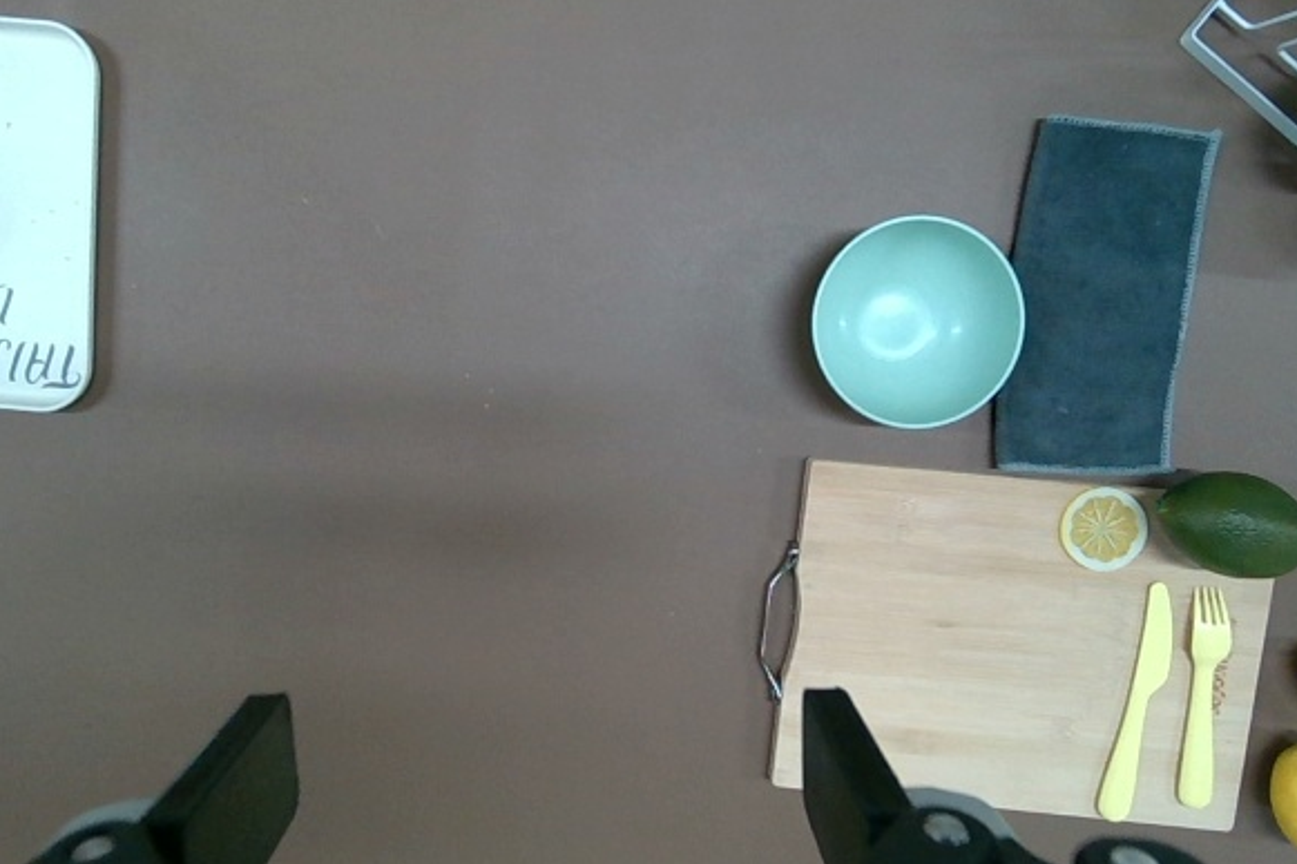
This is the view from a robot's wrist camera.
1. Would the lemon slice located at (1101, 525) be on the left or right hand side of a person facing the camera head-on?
left
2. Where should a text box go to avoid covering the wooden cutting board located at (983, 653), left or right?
left
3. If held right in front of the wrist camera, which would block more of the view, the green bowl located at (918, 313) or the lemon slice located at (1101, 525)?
the green bowl
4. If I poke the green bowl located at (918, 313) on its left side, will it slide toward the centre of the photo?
no
